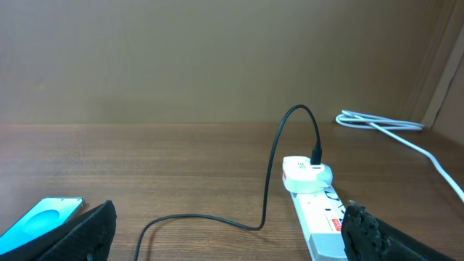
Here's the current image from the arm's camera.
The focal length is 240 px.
Prompt: How far does the hand have to reach forward to get level with the phone seen at (55, 209)? Measure in inches. Use a full sentence.
Response: Along the tool axis, the phone seen at (55, 209) sits beyond the tool tip by 7.4 inches.

Prompt: What's the lateral misalignment of the phone seen at (55, 209) relative to the jaws? Measure in inches. Use a full sentence.
Response: In the left-right direction, the phone seen at (55, 209) is displaced from the claw by 10.1 inches left.

